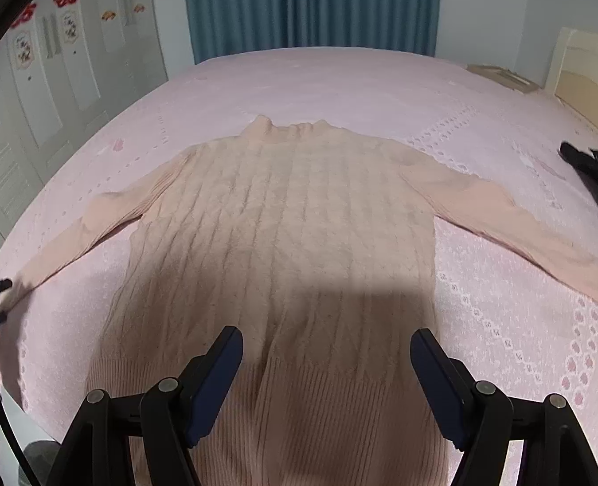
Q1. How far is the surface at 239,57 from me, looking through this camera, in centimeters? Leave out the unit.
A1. 119.1

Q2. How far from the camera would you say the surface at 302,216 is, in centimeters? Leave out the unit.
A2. 29.0

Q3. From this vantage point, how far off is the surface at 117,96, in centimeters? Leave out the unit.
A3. 142.9

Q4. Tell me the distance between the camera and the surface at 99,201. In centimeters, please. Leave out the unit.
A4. 36.0

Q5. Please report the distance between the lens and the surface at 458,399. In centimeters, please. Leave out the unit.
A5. 6.0

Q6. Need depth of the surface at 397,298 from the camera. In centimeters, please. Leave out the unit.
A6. 21.9

